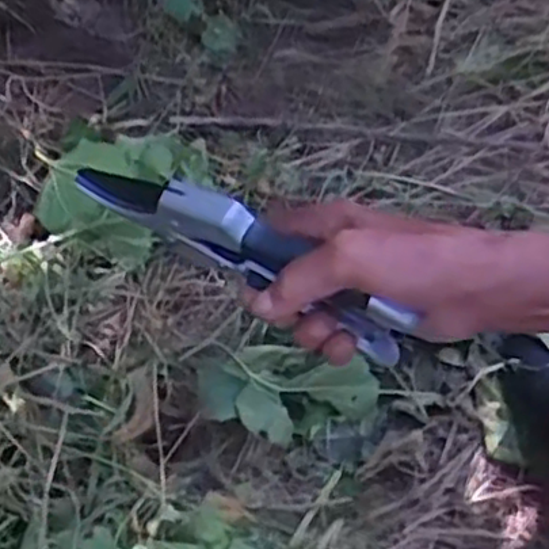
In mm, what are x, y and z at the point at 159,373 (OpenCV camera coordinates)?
(-117, 100, 859)

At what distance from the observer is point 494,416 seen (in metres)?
0.856

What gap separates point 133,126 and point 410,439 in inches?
20.85

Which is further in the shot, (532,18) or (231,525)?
(532,18)

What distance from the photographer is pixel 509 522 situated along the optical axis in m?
0.824

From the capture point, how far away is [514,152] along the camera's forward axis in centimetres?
106.4

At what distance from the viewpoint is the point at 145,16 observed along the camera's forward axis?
109.9 cm

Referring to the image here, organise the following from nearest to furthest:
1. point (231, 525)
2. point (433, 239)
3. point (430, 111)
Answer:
1. point (433, 239)
2. point (231, 525)
3. point (430, 111)

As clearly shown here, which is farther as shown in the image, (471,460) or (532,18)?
(532,18)

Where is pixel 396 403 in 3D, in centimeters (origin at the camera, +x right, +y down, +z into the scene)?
(12.4, 13.1, 86.9)

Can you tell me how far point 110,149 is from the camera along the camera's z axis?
3.397ft

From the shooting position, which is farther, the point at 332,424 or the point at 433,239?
the point at 332,424

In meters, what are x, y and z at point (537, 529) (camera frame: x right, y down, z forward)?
(0.251, 0.243, 0.823)

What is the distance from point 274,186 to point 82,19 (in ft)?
1.181

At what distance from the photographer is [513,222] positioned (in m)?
0.996

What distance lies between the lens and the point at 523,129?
107.3 cm

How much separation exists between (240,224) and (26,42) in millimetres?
863

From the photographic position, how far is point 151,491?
765mm

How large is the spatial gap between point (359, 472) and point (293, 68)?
58.7 cm

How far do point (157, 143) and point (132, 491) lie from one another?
17.35 inches

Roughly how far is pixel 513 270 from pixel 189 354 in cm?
53.2

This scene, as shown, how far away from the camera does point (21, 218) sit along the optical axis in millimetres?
1007

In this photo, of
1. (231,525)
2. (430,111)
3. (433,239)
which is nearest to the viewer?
(433,239)
